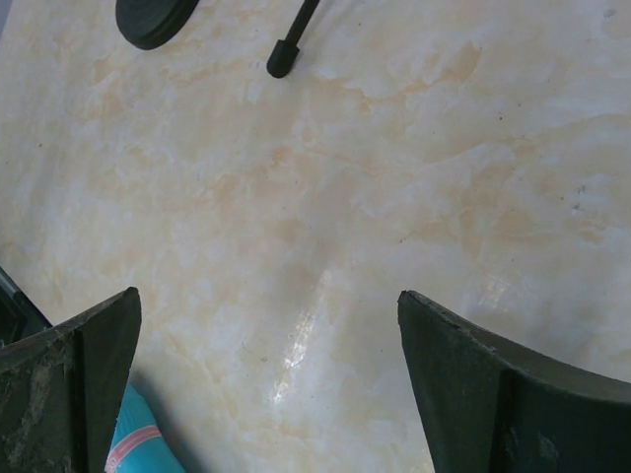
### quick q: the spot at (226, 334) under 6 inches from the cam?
Nope

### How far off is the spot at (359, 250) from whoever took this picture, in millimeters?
227 millimeters

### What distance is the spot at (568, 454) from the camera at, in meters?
0.066 meters

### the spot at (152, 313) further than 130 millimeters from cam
Yep

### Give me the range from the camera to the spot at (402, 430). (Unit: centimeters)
19.9 centimeters

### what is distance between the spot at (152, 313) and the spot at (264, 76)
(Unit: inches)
7.3 inches

